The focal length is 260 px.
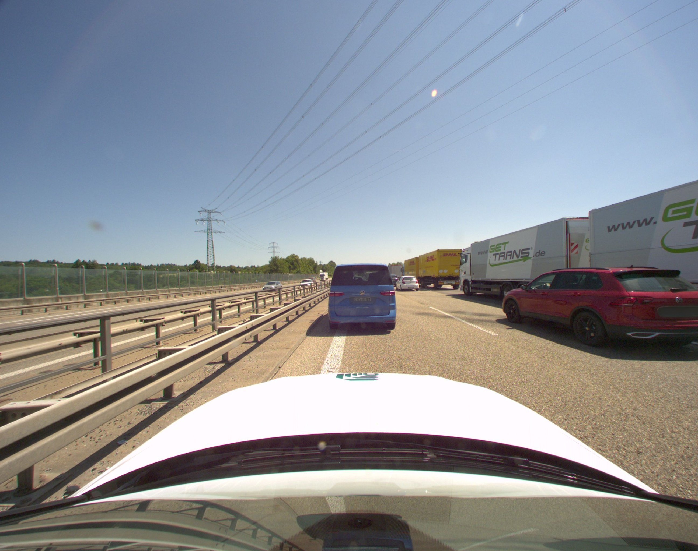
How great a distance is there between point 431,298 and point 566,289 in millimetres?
10493

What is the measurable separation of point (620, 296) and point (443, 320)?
169 inches

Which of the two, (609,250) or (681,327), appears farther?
(609,250)

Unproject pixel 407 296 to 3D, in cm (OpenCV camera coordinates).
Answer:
(382, 160, 1873)

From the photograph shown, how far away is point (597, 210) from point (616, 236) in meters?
1.12

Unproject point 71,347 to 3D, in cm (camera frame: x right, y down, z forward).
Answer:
(-474, 122, 438)

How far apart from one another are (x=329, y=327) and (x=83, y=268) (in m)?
27.5

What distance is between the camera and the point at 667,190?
22.0 ft

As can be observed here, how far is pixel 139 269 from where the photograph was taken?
94.6ft

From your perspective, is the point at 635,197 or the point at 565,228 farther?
the point at 565,228

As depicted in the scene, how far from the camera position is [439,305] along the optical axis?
42.2ft

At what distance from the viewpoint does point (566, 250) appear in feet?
32.5

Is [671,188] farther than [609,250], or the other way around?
[609,250]

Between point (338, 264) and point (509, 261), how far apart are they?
1067 cm

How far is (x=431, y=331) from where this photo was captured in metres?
6.96

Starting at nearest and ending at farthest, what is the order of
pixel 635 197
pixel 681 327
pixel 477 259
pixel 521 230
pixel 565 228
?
pixel 681 327 → pixel 635 197 → pixel 565 228 → pixel 521 230 → pixel 477 259

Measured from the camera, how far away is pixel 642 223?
7.35 m

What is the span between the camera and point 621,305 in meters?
4.82

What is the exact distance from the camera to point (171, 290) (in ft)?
109

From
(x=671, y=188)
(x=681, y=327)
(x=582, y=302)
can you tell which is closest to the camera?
(x=681, y=327)

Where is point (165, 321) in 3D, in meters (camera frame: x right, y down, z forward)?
(-4.26, 1.05, 5.92)

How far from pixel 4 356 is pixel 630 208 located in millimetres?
13434

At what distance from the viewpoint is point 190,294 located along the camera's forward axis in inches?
1453
